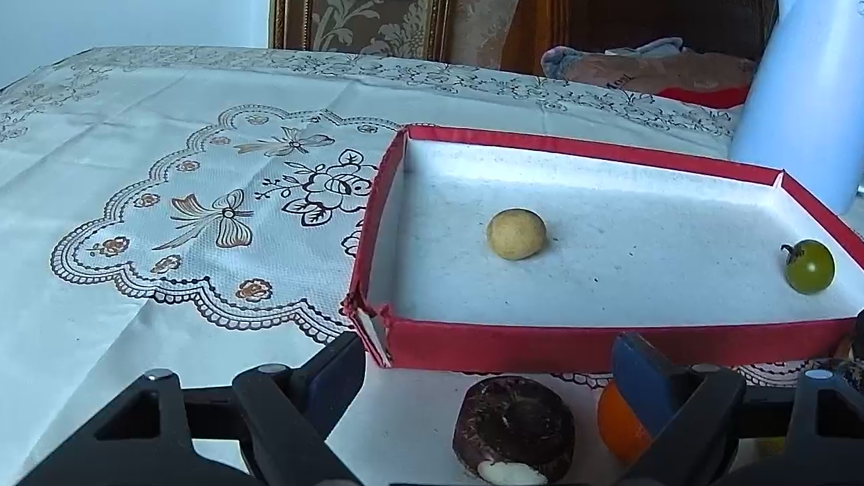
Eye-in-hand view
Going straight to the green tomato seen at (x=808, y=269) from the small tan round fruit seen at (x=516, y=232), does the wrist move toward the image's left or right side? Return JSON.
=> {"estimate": "right"}
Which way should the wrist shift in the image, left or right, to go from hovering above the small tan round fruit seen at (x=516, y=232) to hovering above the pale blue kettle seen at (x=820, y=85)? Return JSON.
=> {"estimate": "right"}
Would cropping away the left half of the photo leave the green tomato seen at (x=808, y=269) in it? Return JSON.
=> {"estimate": "yes"}
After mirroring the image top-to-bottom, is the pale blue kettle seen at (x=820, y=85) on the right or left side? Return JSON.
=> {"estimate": "right"}
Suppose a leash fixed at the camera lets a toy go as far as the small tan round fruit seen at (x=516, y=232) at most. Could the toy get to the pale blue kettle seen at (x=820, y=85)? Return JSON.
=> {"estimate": "no"}
